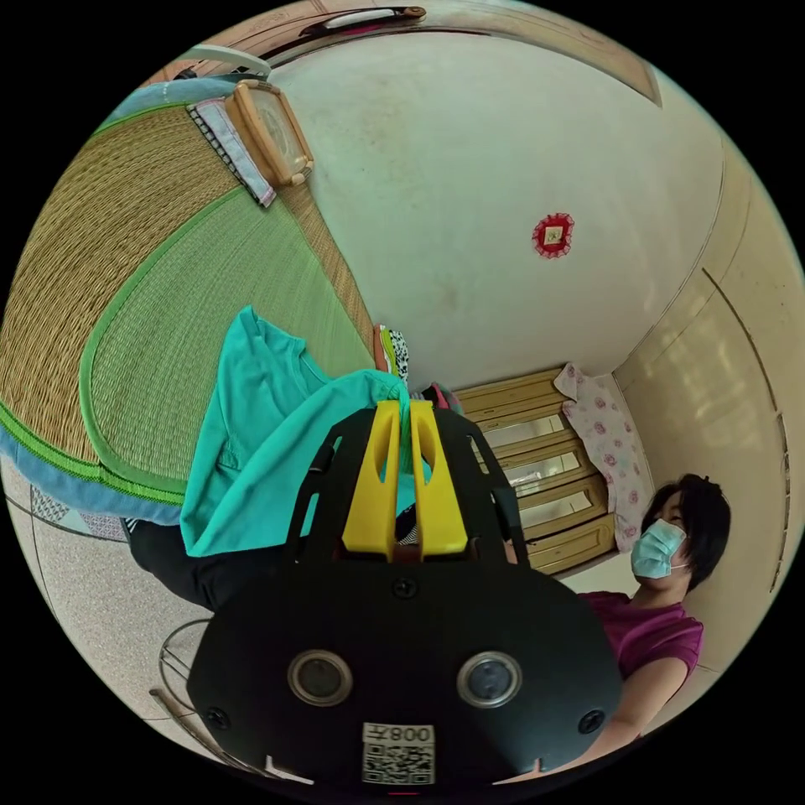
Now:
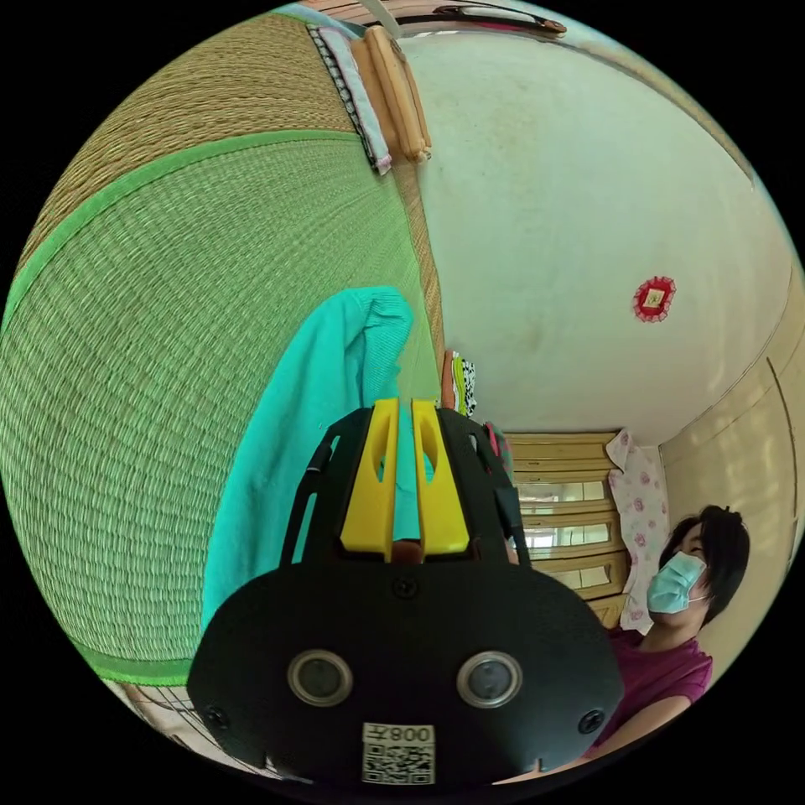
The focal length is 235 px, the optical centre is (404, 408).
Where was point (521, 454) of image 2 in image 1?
[475, 406]
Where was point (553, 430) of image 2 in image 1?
[501, 378]
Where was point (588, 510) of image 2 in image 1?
[551, 442]
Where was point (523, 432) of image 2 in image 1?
[472, 386]
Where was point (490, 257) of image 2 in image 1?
[388, 236]
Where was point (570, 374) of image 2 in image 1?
[496, 321]
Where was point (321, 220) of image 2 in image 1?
[227, 261]
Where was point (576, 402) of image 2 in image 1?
[512, 346]
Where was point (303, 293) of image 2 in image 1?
[224, 305]
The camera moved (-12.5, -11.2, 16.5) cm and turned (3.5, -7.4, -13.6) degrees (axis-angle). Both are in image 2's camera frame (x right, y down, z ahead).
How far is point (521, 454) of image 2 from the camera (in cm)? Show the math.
Same point in image 1: (475, 406)
Lens distortion: too large to triangulate
Depth by eye ~ 203.5 cm
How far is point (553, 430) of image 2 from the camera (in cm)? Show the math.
Same point in image 1: (501, 378)
Lens distortion: too large to triangulate
Depth by eye ~ 206.7 cm
